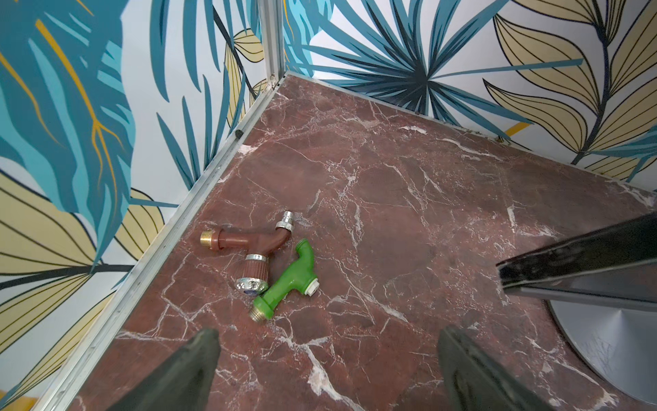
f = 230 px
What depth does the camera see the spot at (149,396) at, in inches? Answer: approx. 2.4 in
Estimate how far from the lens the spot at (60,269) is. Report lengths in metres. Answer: approx. 0.237 m
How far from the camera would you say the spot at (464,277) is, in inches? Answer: approx. 12.8 in
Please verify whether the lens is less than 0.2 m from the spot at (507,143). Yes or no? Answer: no
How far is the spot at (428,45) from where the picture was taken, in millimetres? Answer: approx. 408 mm
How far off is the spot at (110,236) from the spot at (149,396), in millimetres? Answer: approx. 307 mm
